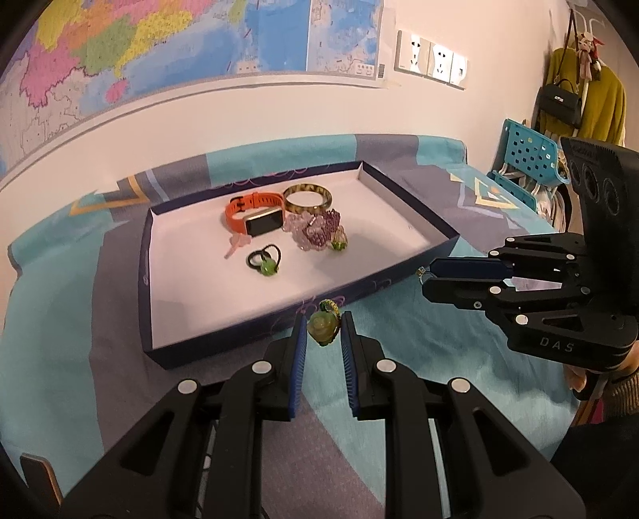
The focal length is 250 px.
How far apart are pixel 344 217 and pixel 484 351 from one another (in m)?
0.207

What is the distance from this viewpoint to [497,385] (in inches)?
5.66

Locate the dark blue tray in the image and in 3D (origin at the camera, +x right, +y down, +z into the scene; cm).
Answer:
(264, 323), at (-3.8, 4.4, 15.7)

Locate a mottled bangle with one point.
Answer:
(308, 199)

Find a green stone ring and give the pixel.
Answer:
(322, 326)

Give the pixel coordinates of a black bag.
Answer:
(559,104)

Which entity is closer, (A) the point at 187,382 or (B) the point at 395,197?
(A) the point at 187,382

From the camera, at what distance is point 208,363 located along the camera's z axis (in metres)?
0.151

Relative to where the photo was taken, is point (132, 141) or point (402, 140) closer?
point (132, 141)

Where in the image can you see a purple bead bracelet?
(316, 232)

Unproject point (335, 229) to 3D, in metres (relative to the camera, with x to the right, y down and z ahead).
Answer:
(0.014, -0.028, 0.248)

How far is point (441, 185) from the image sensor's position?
37.7 centimetres

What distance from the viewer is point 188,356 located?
142 mm

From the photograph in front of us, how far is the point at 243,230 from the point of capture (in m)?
0.235

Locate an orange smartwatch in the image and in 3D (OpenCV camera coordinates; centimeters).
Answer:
[256, 218], at (-6.4, -3.9, 23.3)

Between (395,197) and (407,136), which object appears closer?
(395,197)

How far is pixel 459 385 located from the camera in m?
0.064

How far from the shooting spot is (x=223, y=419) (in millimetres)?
53

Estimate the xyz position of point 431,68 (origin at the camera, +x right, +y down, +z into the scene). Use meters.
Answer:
(0.227, -0.394, 0.359)

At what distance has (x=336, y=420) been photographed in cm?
13.2

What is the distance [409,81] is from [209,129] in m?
0.383

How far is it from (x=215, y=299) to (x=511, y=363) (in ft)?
0.879

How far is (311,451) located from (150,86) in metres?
0.416
